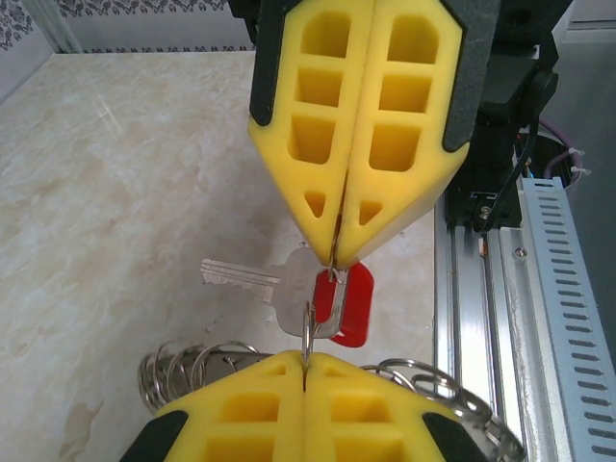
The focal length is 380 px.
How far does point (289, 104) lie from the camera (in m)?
0.09

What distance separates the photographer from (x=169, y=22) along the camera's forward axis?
0.71 metres

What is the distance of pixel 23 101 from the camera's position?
25.01 inches

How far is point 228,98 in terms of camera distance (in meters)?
0.56

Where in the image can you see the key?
(294, 294)

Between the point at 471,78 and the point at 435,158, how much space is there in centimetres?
1.8

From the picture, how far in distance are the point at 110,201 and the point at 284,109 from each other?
0.44m

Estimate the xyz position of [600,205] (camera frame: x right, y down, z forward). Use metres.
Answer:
(0.298, -0.029, 0.374)

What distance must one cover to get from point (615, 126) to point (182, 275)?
1.701 feet

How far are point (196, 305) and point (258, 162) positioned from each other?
0.20 m

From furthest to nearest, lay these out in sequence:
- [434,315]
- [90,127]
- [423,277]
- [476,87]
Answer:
[90,127] → [423,277] → [434,315] → [476,87]

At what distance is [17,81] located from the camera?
0.70 metres

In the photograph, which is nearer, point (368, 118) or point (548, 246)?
point (368, 118)

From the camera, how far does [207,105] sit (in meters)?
0.56

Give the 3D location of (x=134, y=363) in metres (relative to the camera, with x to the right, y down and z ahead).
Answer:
(-0.148, 0.114, 0.333)

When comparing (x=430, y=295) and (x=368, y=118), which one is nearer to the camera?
(x=368, y=118)

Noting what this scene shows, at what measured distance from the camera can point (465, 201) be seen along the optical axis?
0.38 metres

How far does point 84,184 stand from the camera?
0.49m
